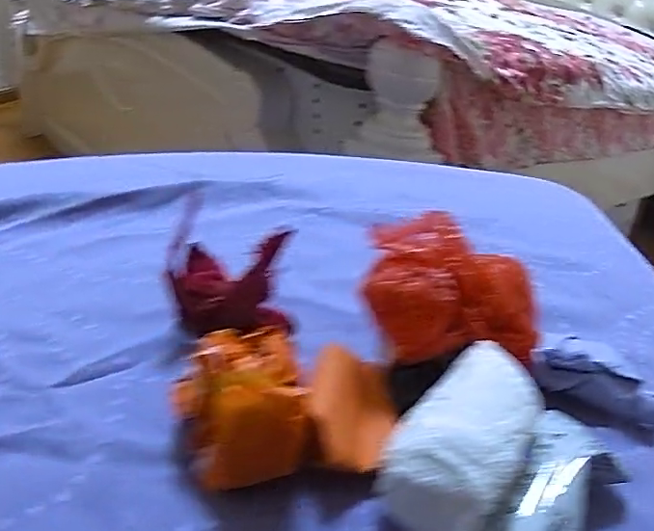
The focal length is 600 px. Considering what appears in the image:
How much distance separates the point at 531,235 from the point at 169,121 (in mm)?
1011

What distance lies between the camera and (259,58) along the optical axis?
921 millimetres

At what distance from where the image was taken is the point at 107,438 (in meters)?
0.18

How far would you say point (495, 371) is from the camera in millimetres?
177

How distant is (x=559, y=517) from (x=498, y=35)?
0.91m

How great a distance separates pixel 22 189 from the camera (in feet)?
1.08

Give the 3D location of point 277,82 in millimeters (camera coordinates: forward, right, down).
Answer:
(927, -69, -299)

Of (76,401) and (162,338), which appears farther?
(162,338)

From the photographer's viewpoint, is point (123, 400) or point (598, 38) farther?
point (598, 38)

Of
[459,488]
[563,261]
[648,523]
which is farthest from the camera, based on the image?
[563,261]

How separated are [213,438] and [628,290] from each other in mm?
262

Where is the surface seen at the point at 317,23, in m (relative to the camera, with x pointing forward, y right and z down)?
(0.733, 0.001, -0.319)

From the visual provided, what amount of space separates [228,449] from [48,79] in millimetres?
2013

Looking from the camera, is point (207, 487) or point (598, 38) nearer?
point (207, 487)

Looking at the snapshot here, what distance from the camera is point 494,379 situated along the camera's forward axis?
0.17 metres

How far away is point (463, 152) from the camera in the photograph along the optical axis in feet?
2.80

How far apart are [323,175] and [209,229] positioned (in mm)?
102

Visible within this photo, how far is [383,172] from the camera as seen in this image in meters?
0.40

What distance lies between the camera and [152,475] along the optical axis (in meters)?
0.17

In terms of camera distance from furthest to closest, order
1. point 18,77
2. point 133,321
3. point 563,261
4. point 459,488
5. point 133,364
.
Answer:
point 18,77, point 563,261, point 133,321, point 133,364, point 459,488

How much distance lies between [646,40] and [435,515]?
78.04 inches

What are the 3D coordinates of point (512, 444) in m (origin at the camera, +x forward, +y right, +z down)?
(0.157, 0.054, 0.047)

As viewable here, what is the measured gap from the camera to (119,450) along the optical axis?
17.9 centimetres
